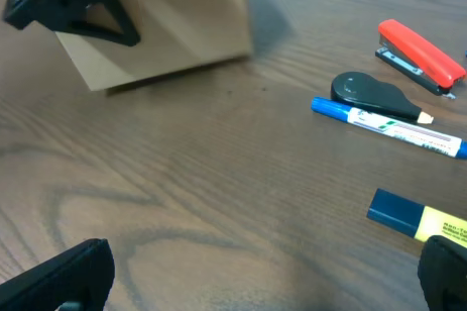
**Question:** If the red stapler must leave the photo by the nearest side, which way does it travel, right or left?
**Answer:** Right.

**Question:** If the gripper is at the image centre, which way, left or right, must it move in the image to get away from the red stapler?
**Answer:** Left.

